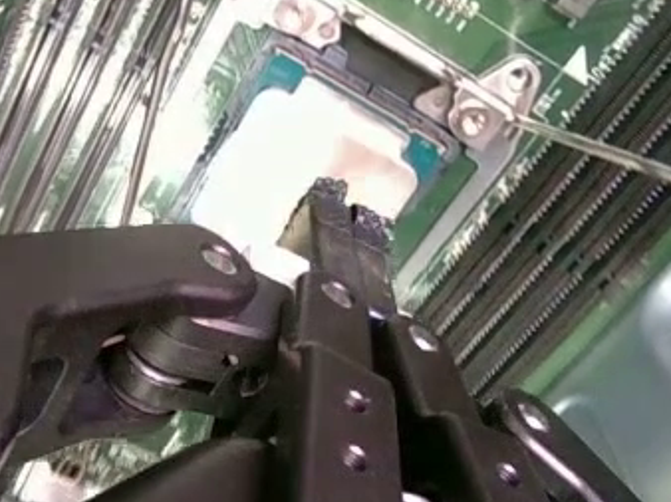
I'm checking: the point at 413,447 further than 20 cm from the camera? no
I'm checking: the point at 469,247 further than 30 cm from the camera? no
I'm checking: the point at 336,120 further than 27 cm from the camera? no
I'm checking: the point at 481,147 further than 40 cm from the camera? no
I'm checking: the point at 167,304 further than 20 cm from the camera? no
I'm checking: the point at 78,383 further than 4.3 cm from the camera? yes
